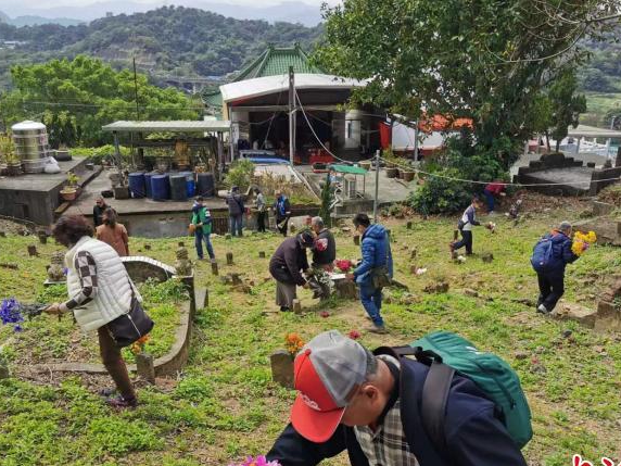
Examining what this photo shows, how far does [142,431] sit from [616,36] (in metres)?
17.2

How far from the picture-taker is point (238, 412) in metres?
5.30

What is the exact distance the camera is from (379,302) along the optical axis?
788cm

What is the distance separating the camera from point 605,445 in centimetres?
506

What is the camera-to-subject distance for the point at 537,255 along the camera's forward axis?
838cm

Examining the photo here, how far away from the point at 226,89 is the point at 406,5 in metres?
16.0

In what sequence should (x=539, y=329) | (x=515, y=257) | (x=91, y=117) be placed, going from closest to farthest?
(x=539, y=329)
(x=515, y=257)
(x=91, y=117)

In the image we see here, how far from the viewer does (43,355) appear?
611 cm

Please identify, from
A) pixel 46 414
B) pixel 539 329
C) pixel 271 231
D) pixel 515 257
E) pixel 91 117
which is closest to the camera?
pixel 46 414

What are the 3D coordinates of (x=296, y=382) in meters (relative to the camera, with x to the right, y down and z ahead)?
(-0.05, 0.55, 1.98)

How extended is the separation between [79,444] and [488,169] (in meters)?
16.6

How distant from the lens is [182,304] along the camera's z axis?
25.7ft

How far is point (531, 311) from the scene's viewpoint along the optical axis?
8.89 meters

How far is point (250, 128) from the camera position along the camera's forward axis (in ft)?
106

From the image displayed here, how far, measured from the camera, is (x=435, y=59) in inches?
680

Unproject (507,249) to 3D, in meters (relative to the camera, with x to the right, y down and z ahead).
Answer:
(4.85, 0.40, 13.24)

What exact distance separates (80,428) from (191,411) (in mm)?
959

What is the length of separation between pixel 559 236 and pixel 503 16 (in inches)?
399

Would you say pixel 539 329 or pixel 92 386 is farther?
pixel 539 329

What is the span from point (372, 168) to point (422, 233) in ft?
33.6

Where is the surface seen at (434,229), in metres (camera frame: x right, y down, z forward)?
(3.87, -0.10, 16.81)

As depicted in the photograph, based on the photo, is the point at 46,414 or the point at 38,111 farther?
the point at 38,111

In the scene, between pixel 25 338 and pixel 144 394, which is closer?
pixel 144 394
